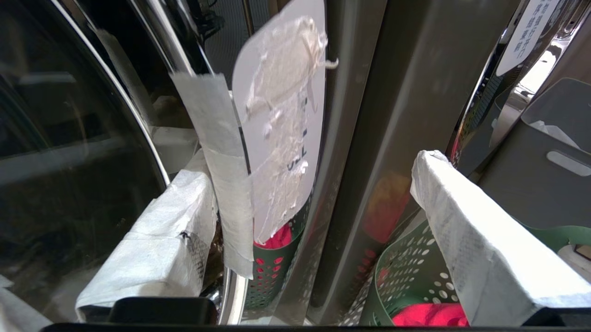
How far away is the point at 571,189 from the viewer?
61.3 cm

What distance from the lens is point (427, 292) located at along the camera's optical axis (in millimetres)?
547

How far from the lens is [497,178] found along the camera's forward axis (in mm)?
703

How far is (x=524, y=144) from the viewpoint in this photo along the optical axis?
62.5cm

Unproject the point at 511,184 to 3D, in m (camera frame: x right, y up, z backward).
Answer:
(0.501, -0.040, -0.687)

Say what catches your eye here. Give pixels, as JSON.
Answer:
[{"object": "torn pull label", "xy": [277, 133]}]

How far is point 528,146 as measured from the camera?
0.622 metres

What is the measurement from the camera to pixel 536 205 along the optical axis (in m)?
0.674

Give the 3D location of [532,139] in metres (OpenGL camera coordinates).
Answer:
(0.490, 0.056, -0.612)

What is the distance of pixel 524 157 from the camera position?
0.641 meters

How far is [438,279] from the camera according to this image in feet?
1.715
